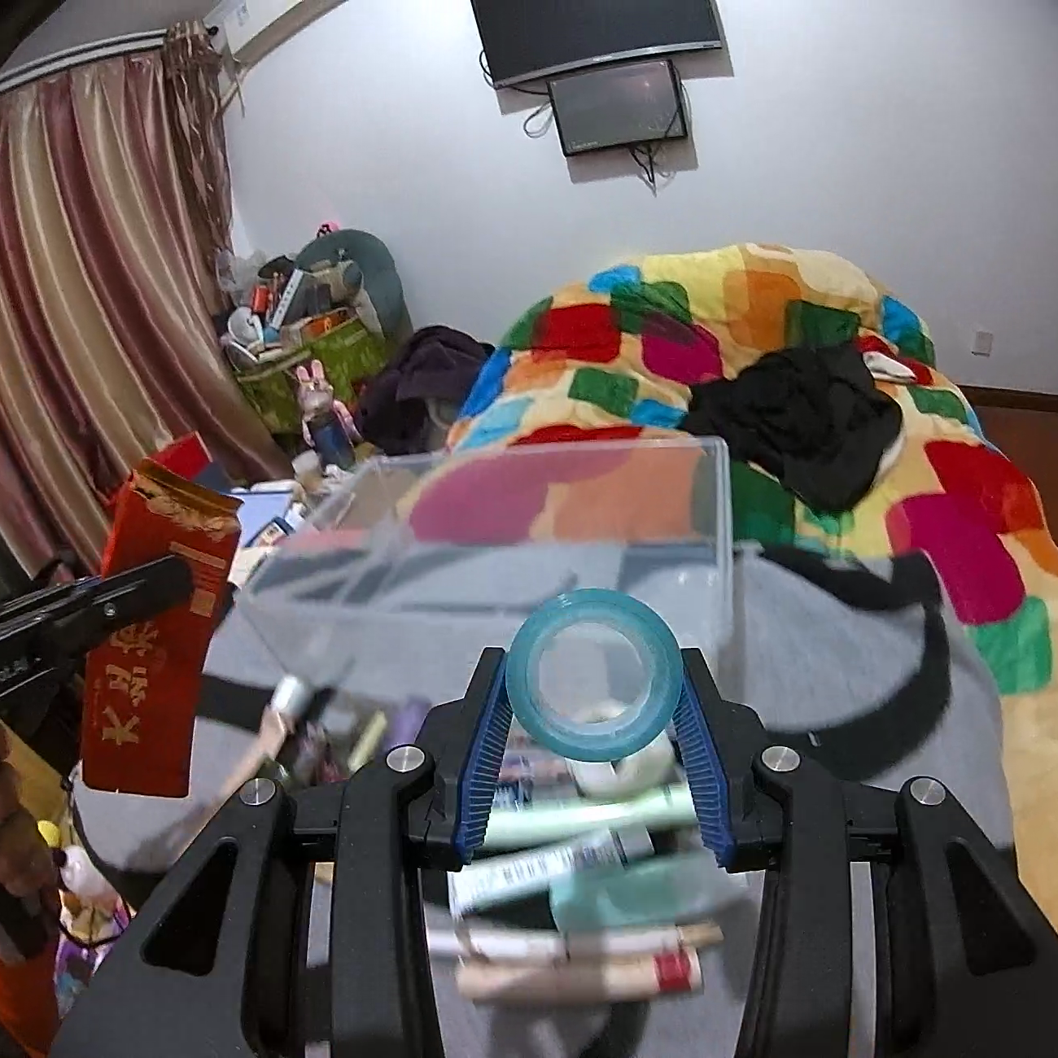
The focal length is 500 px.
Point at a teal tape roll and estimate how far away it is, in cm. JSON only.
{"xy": [607, 740], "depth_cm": 9.9}
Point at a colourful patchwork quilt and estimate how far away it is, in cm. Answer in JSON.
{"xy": [607, 358], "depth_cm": 76.9}
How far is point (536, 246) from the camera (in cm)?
152.9
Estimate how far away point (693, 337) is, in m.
0.782
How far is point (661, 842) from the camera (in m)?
0.174
